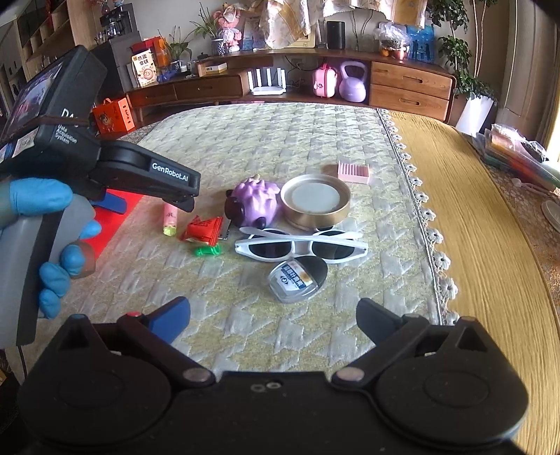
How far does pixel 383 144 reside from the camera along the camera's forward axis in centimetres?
39.4

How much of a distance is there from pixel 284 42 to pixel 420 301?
1.84 meters

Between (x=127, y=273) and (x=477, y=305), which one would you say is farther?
(x=127, y=273)

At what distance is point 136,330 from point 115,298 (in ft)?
0.66

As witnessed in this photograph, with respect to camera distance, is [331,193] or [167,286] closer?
[167,286]

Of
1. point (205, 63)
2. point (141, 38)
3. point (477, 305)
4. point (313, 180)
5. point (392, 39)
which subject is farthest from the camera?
point (141, 38)

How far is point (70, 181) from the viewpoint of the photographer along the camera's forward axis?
121mm

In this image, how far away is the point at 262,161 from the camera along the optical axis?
375 millimetres

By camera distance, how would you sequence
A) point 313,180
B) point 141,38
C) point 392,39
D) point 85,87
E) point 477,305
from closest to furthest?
point 85,87
point 477,305
point 313,180
point 392,39
point 141,38

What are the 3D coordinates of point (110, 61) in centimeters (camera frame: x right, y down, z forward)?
(-143.7, -155.0, 153.5)

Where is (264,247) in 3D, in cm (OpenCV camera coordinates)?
(-1.1, 0.8, 24.9)

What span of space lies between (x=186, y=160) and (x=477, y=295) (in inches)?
17.53

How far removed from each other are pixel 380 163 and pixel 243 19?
185.7 cm

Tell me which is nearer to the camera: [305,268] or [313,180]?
[305,268]

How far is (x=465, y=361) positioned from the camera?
52mm

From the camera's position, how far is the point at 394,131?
42.7 centimetres

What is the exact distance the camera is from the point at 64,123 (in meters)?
0.10

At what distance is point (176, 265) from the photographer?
0.25 meters

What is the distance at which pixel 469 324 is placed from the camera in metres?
0.07

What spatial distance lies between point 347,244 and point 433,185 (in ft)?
0.64

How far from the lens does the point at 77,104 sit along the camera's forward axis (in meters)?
0.10

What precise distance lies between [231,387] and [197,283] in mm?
196

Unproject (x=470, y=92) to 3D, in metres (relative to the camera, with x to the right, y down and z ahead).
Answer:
(1.117, -0.837, 0.991)
